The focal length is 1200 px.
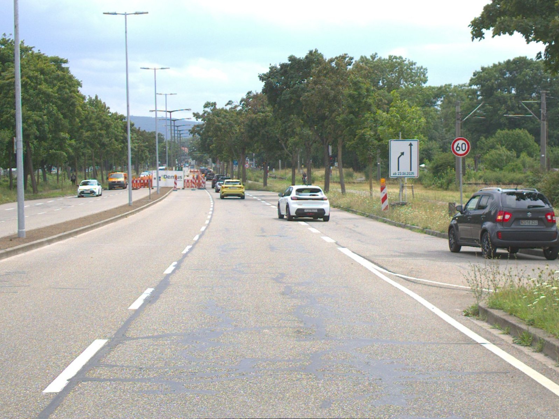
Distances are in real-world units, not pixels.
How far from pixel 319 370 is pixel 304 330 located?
2600 mm

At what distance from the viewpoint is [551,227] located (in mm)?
25855

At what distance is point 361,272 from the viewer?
21.1m

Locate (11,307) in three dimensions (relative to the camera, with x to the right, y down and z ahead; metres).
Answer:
(-3.30, 1.20, 14.74)

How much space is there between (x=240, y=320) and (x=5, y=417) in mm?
5920

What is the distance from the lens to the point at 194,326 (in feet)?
41.9

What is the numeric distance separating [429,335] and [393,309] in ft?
7.89

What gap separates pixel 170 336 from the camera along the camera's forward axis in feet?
39.4

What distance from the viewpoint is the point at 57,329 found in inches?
491

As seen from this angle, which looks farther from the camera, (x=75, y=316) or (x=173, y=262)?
(x=173, y=262)

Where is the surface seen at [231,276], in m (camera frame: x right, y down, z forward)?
(-0.79, 1.09, 19.61)

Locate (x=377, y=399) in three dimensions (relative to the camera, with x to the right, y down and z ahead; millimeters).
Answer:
(702, 1354, 8607)

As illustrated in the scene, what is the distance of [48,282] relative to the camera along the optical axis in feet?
60.4

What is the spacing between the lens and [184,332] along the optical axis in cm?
1240

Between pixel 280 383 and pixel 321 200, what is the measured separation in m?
38.3

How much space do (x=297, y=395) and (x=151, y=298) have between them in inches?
298

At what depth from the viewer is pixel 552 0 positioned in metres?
28.8

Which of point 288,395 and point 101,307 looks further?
point 101,307

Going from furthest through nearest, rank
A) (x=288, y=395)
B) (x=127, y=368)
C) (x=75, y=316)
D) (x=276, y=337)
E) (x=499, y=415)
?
(x=75, y=316) > (x=276, y=337) > (x=127, y=368) > (x=288, y=395) > (x=499, y=415)

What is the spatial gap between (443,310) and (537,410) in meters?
6.45

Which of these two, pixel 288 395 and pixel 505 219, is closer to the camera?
pixel 288 395

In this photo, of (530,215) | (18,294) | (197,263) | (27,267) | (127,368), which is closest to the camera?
(127,368)

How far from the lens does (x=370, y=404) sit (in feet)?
27.4
